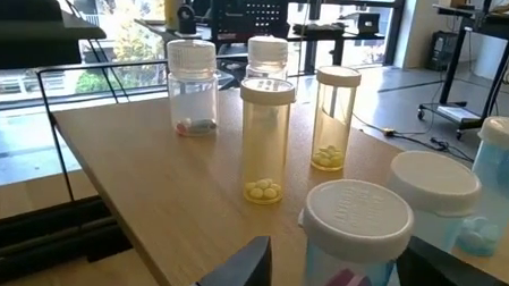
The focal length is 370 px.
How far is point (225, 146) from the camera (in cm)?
25.1
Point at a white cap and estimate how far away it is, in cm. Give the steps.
Location: (432, 181)
Opposite edges: (390, 172), (480, 195)
Span in pixels = sqrt((480 - 390)^2 + (195 - 172)^2) = 93 px
True span ≈ 2.4 cm
Depth = focal length * true span / span in pixels = 370 * 2.4 / 93 = 9.5 cm
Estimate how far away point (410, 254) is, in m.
0.094
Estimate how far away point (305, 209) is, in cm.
8.3
